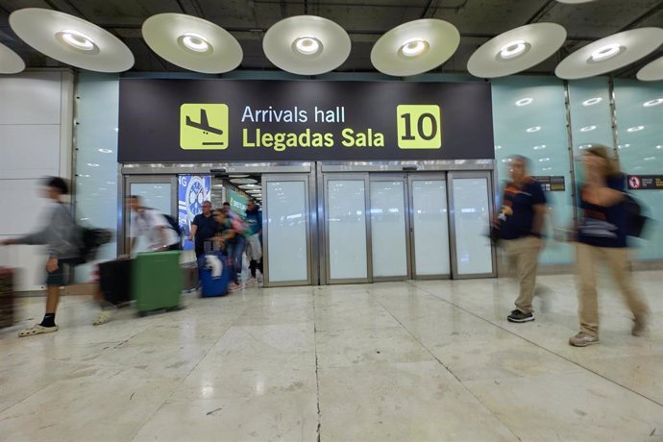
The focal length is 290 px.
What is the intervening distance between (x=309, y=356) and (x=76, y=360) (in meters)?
1.83

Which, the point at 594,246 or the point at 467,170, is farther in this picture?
the point at 467,170

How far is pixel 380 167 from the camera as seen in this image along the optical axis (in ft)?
18.4

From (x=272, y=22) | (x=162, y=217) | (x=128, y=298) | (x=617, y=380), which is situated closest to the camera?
(x=617, y=380)

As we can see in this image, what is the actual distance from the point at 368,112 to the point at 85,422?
18.2 ft

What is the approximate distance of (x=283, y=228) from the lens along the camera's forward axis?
5.50 m

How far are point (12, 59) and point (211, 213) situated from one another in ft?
11.1

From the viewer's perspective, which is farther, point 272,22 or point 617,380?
point 272,22

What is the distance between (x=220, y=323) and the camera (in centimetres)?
319

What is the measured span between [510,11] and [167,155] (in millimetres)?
6465

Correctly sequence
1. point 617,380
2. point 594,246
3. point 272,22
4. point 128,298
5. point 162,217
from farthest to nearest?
point 272,22 → point 162,217 → point 128,298 → point 594,246 → point 617,380

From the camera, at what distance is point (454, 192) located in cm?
583

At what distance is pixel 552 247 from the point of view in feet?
16.9

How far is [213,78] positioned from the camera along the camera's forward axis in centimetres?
570

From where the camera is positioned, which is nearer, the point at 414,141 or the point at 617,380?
the point at 617,380

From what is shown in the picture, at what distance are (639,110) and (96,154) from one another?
35.2 ft

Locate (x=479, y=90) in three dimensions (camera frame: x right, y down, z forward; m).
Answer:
(2.95, -2.59, 5.86)

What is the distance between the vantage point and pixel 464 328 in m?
2.84

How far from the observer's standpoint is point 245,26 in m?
5.25

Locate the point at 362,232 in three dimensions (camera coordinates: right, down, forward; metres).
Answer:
(0.59, 0.21, 5.61)

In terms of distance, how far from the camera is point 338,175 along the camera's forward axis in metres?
5.60

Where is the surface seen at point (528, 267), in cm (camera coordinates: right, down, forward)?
(202, 48, 301)

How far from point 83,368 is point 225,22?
215 inches
